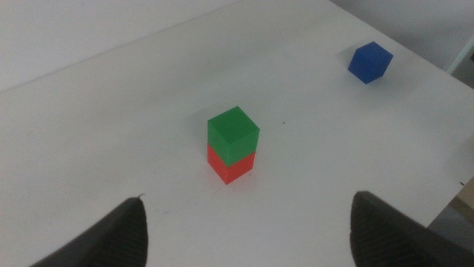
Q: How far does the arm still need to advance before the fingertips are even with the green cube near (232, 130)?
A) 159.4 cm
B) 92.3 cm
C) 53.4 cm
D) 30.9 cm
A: D) 30.9 cm
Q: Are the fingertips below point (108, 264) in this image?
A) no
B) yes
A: A) no
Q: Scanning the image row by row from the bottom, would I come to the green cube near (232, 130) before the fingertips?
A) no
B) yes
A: A) no
